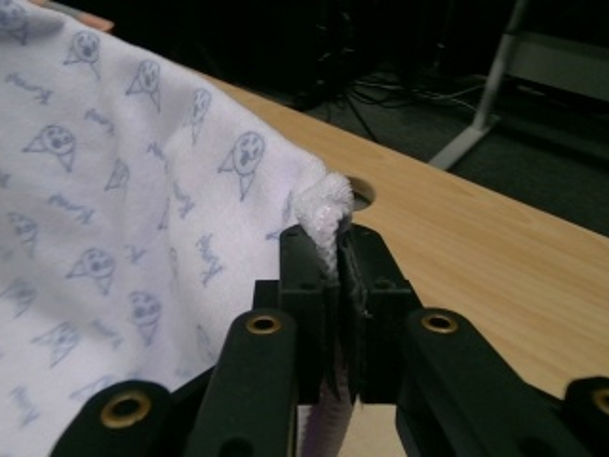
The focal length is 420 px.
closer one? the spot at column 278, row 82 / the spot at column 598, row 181 The spot at column 598, row 181.
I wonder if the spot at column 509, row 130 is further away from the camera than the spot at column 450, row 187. Yes.
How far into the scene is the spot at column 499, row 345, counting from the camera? About 0.27 metres.
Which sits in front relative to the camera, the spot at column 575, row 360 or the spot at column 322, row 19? The spot at column 575, row 360.
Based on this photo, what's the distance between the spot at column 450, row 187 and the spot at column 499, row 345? About 0.16 metres.
